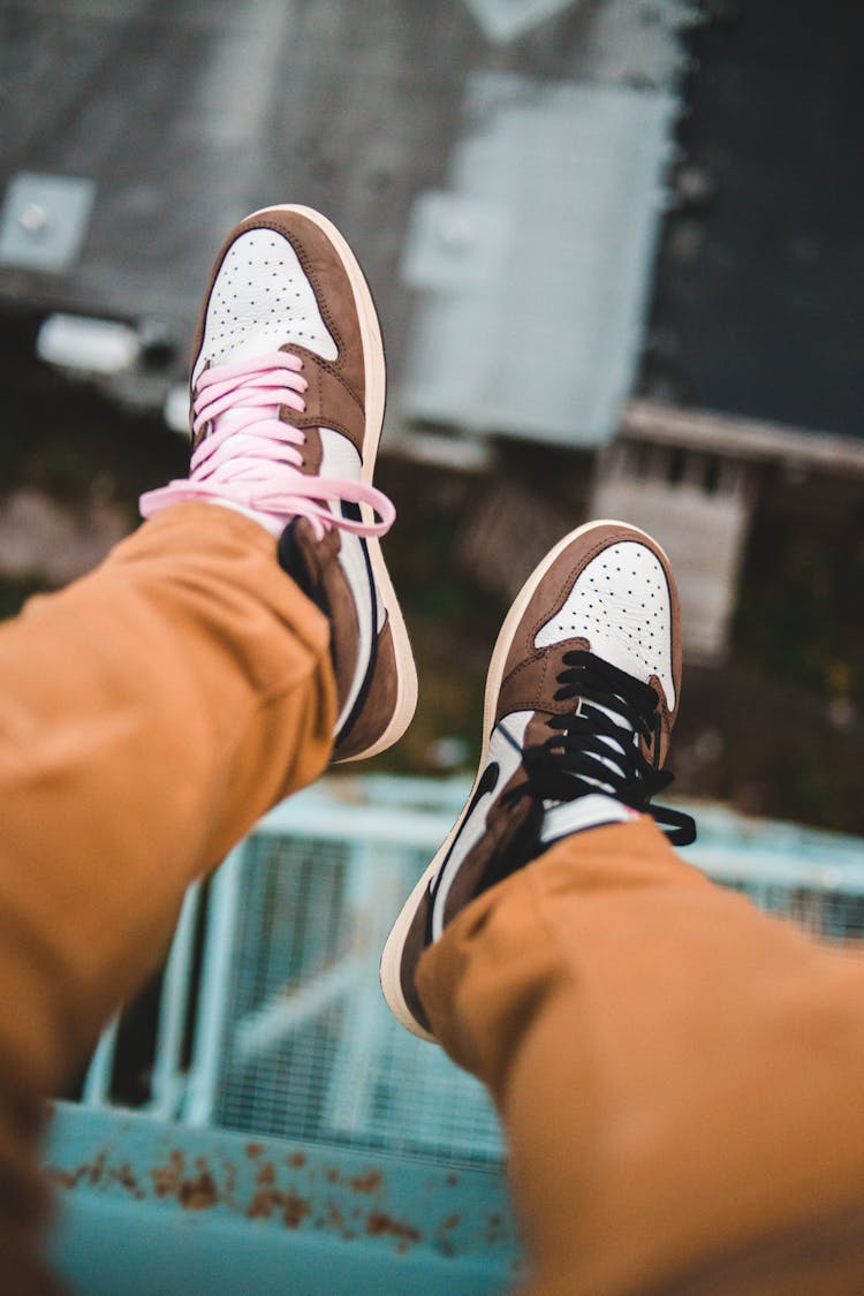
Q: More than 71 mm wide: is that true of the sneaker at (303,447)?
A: yes
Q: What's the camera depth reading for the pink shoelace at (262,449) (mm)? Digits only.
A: 469
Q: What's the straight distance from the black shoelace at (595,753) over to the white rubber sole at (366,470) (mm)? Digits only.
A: 189
